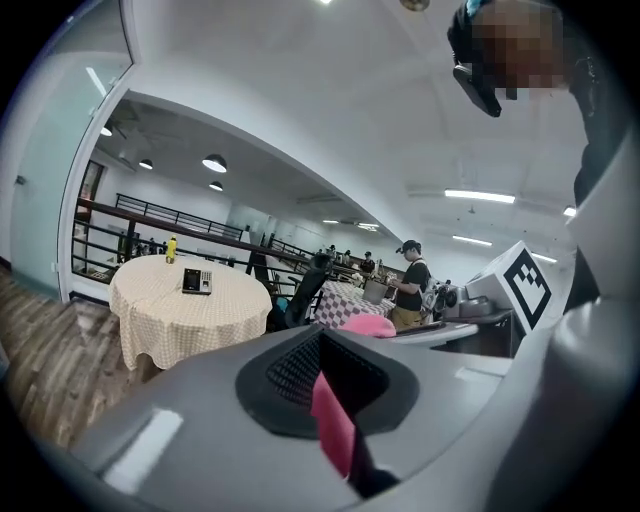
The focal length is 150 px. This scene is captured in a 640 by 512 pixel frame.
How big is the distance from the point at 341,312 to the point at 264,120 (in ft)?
8.220

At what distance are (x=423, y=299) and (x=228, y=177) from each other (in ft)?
25.380

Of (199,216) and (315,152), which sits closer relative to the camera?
(315,152)

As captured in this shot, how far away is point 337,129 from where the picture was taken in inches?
82.74

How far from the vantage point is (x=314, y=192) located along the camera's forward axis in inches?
264.58

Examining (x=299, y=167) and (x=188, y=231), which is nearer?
(x=188, y=231)

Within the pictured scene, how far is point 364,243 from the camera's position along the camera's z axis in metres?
7.715

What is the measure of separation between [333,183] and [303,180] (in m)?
4.140

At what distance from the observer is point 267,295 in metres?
1.092

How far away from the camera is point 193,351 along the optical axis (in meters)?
0.501

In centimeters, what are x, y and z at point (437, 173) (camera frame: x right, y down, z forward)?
(284.5, -198.1, 286.0)

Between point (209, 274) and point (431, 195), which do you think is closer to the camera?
point (209, 274)

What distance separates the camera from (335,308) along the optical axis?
176.7cm

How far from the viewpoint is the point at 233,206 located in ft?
22.380

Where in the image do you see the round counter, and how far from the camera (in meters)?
(190, 329), 0.473 meters

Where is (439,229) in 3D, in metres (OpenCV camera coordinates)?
(5.057, -1.086, 5.397)

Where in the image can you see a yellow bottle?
(171, 248)

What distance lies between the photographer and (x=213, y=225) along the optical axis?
20.521 ft

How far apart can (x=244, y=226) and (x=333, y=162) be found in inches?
265.60

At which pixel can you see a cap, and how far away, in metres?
[410, 246], 1.822 metres
